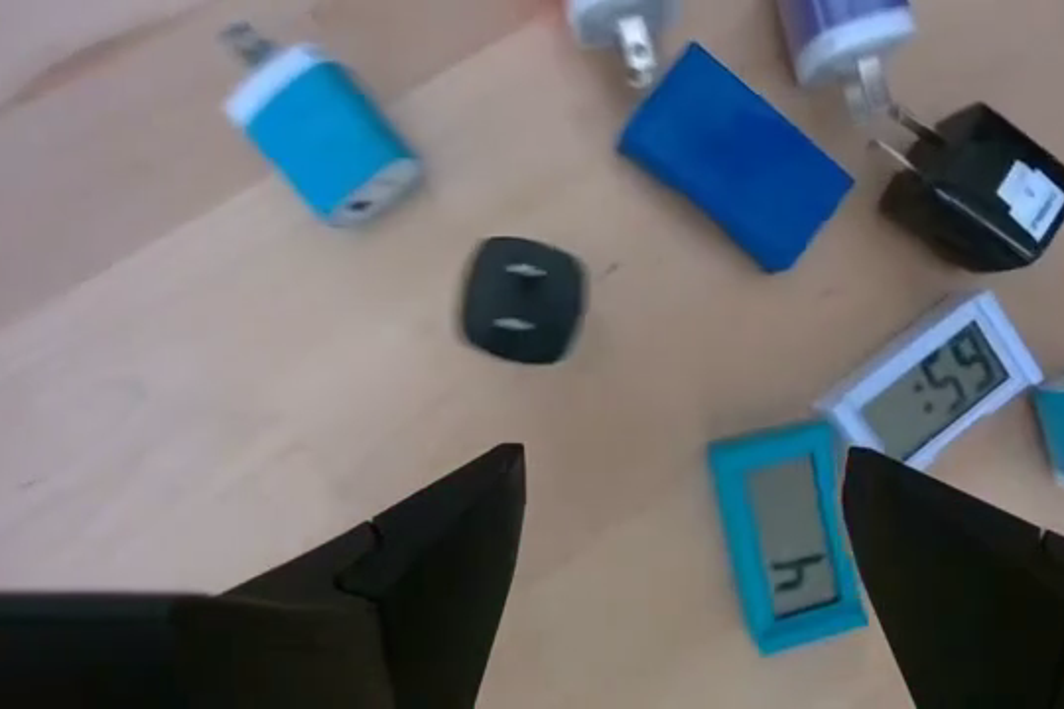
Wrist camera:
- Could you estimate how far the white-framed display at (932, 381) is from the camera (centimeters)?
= 19.8
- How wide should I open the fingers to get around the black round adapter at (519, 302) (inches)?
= 1.2
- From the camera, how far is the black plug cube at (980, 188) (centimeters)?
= 17.9
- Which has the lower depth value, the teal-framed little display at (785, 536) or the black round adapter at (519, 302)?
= black round adapter
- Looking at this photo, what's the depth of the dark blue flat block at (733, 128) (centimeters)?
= 18.2
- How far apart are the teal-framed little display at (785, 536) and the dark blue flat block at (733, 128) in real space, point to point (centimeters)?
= 12.2
